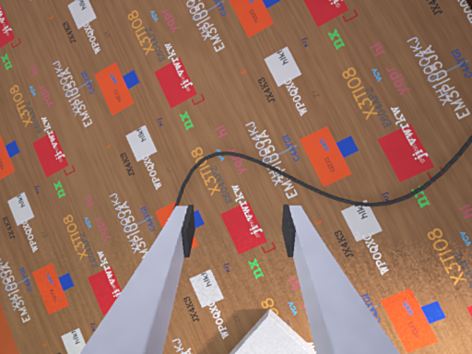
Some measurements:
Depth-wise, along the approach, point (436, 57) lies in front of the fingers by 0.28 m.
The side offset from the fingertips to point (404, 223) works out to 0.21 m right.
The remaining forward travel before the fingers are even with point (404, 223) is 0.19 m.
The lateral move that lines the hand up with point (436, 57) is 0.24 m right.
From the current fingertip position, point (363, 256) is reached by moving 0.16 m right, 0.18 m down and 0.18 m forward.
